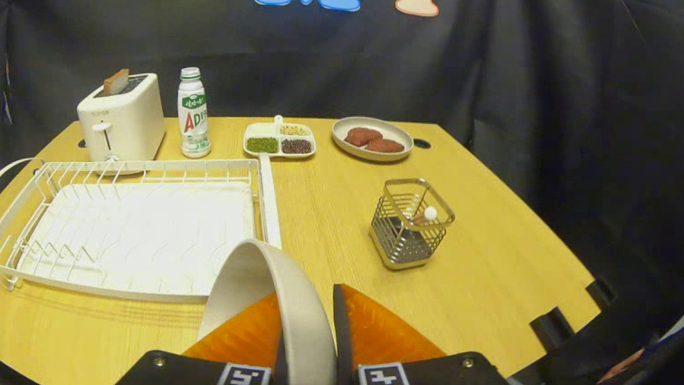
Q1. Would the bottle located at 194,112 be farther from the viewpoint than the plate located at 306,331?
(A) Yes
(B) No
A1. A

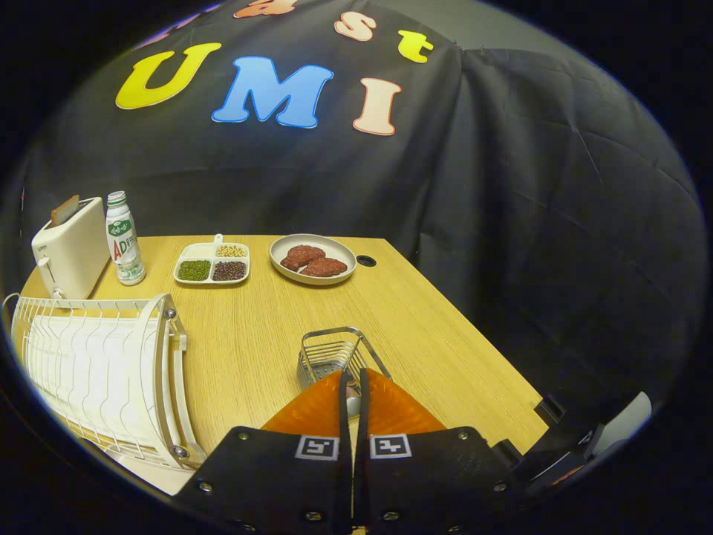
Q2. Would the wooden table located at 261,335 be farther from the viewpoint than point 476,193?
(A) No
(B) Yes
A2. A

